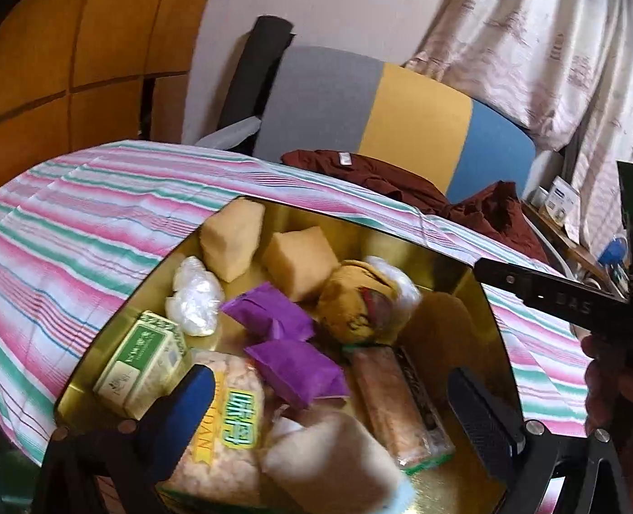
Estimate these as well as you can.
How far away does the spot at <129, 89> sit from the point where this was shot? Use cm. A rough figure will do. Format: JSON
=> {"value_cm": 70}
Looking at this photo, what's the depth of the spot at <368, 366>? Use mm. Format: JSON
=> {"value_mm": 185}
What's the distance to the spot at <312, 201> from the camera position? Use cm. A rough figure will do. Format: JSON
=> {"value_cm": 41}
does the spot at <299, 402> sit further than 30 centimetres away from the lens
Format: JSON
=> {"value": false}
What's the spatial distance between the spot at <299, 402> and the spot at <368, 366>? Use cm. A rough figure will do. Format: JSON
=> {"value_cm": 7}
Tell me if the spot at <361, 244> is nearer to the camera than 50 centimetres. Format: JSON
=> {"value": true}
